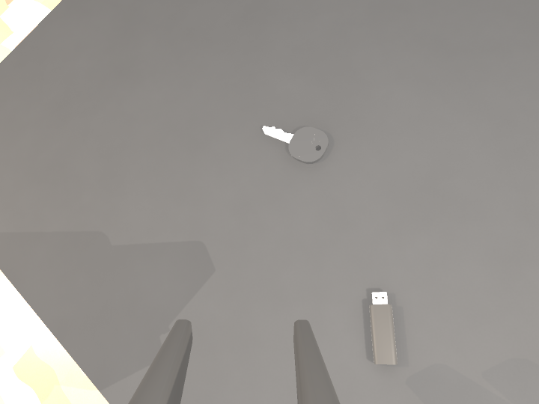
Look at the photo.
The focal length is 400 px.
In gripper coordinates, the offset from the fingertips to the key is 3.4 cm right, 4.2 cm up and 13.2 cm forward.
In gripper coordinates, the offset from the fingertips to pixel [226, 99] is 2.0 cm left, 6.2 cm up and 17.6 cm forward.
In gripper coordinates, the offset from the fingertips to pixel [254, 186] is 0.2 cm right, 1.5 cm up and 12.0 cm forward.
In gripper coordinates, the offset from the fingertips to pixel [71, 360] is 11.6 cm left, 8.2 cm down and 6.1 cm forward.
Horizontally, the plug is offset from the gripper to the right.
